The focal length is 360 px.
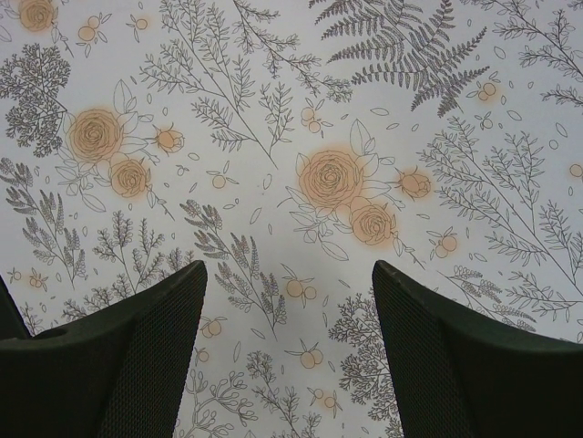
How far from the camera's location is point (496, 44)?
0.244 m

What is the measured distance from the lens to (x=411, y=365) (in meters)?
0.103

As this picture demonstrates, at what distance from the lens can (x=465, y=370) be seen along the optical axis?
7.1cm

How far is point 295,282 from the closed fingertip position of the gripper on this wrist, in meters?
0.092

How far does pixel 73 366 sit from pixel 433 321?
3.04 inches

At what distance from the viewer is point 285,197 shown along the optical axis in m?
0.244

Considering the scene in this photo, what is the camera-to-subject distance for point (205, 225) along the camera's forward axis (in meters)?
0.245

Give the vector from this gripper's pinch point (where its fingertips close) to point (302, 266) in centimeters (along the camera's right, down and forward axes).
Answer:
(0.9, 1.0, 9.0)

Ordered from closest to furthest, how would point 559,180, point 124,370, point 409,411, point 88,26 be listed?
point 124,370 → point 409,411 → point 559,180 → point 88,26

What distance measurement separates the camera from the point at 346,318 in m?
0.235

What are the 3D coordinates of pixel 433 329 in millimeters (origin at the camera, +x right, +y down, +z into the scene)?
(35, 26, 88)

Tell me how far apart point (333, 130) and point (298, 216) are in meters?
0.064

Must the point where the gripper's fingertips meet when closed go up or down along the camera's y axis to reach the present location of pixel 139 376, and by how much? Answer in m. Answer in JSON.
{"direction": "down", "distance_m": 0.018}

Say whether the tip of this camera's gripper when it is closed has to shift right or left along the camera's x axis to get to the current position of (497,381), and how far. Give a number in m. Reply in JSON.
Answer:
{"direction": "right", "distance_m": 0.036}

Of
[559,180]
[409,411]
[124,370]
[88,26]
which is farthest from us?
[88,26]

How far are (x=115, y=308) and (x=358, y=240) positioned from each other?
171mm

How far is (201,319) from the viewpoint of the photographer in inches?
9.48

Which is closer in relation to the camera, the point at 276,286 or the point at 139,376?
the point at 139,376

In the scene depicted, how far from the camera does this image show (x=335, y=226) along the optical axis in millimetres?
240

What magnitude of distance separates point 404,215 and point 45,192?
25.3cm

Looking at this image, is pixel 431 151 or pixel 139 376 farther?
pixel 431 151

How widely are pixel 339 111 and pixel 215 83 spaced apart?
0.090 m

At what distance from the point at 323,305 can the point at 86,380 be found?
0.184 meters

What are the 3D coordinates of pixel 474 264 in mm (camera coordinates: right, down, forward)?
(120, 27, 233)

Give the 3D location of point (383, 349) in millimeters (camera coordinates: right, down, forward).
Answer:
(60, 83, 233)

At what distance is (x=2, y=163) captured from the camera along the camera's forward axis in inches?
10.13

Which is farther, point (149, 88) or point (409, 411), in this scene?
point (149, 88)
